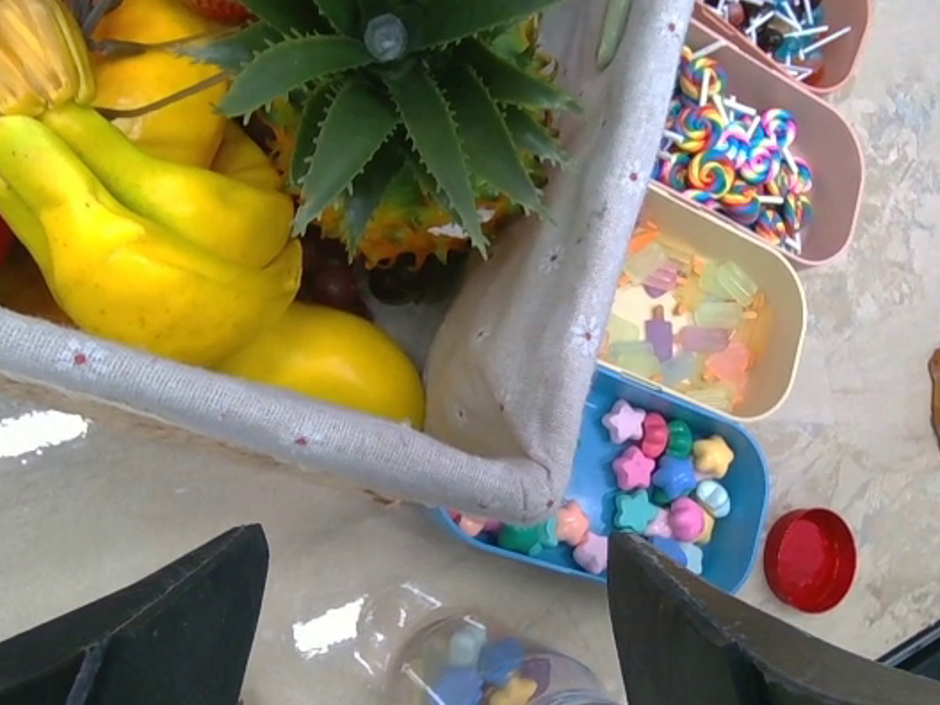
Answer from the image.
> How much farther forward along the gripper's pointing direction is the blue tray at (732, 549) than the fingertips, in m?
0.123
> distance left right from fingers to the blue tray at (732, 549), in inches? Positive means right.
6.0
